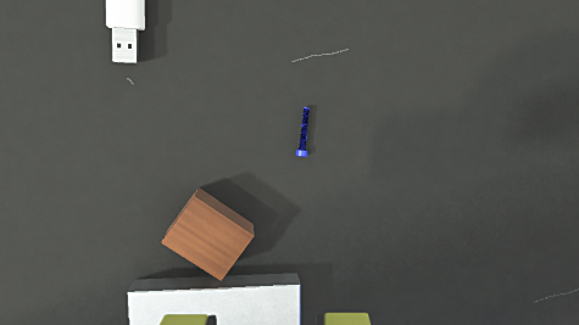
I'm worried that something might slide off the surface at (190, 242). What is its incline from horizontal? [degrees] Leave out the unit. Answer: 0
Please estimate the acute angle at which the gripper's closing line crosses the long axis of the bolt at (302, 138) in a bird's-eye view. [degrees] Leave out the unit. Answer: 84
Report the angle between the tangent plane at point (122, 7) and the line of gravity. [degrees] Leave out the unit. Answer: 90
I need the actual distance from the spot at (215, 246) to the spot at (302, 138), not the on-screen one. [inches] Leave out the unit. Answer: 2.1
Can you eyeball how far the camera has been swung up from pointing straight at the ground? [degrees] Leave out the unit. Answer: 9
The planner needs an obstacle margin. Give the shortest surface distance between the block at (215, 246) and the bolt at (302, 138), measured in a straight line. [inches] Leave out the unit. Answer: 1.3
